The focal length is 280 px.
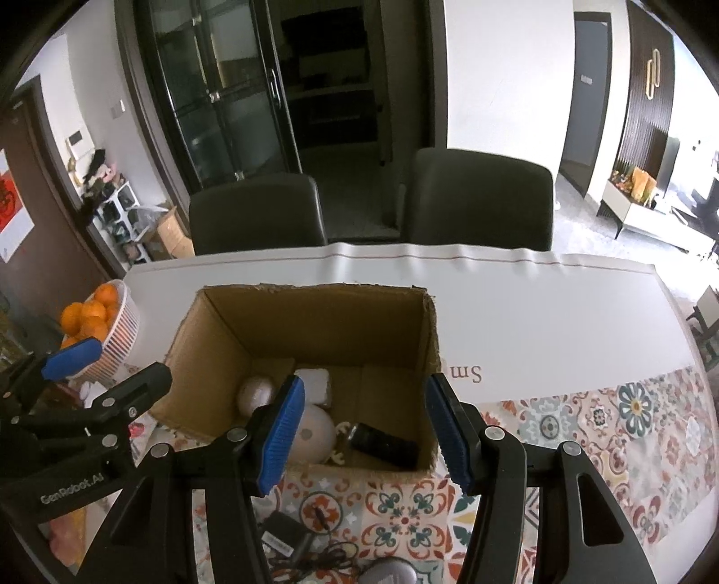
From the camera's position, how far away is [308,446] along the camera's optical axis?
261 mm

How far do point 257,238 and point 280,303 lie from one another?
375 mm

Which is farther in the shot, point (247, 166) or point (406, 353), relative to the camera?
point (247, 166)

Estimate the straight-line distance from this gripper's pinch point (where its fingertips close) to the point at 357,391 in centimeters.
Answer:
20.8

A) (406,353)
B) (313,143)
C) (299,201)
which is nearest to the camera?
(406,353)

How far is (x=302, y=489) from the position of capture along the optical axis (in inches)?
10.30

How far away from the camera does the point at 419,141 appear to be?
4.052ft

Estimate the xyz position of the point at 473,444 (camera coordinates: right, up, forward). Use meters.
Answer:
(0.033, -0.040, 0.071)

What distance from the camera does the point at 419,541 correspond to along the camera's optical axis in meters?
0.213

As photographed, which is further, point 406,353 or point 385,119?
point 385,119

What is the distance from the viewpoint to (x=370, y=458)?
0.270m

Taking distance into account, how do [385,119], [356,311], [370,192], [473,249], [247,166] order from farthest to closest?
[370,192]
[247,166]
[385,119]
[473,249]
[356,311]

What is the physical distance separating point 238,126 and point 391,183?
92.2 cm

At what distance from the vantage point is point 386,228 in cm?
169.8

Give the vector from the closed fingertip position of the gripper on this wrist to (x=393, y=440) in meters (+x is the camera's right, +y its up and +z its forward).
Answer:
(0.030, -0.100, 0.137)

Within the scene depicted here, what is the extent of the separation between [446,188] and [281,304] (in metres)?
0.511

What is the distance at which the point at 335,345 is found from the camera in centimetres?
31.2

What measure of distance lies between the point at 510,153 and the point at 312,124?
7.671ft

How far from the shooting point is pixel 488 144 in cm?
100.3

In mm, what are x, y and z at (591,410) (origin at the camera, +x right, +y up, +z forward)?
(313, -139, 266)

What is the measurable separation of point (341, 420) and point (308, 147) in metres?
3.212

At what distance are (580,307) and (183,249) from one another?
6.369 feet

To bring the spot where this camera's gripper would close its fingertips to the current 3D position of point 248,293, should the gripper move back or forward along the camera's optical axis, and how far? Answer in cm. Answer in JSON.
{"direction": "forward", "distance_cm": 12.6}

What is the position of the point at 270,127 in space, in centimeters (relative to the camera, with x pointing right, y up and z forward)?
(-46.6, 91.2, 111.6)

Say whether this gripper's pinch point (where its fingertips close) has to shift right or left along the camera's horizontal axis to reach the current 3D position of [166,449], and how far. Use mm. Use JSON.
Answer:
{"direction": "left", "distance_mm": 63}

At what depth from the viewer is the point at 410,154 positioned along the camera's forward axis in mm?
1309

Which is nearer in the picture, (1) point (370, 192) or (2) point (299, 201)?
(2) point (299, 201)
